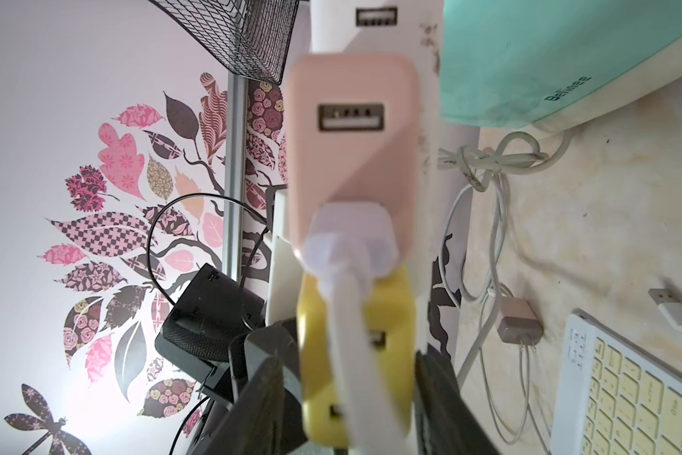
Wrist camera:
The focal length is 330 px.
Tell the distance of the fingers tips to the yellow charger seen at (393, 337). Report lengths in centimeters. 3.5
